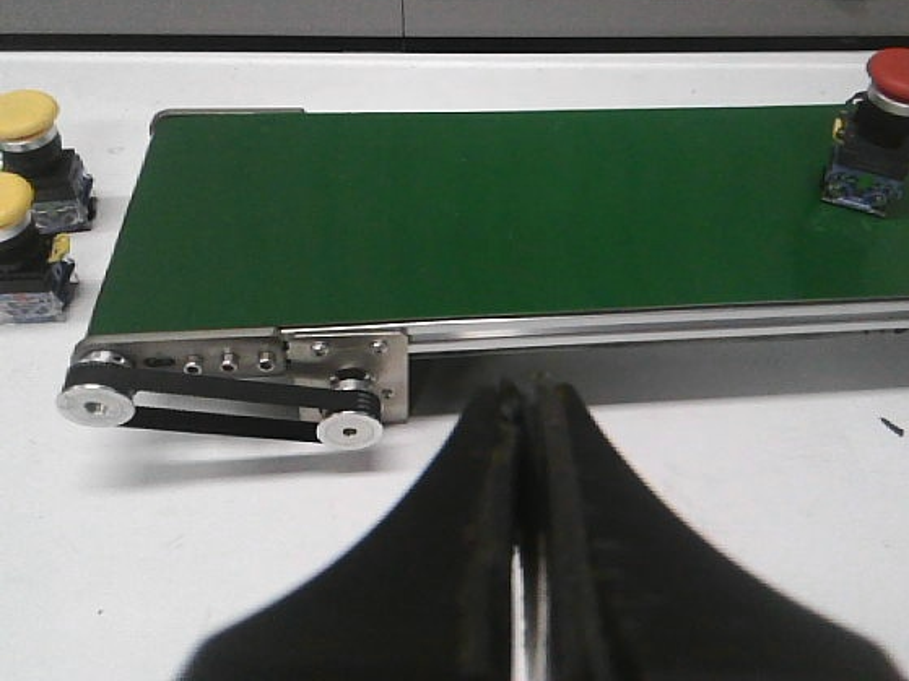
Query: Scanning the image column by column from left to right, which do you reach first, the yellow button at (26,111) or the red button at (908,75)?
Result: the yellow button
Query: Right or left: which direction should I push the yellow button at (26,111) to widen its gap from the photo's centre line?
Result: left
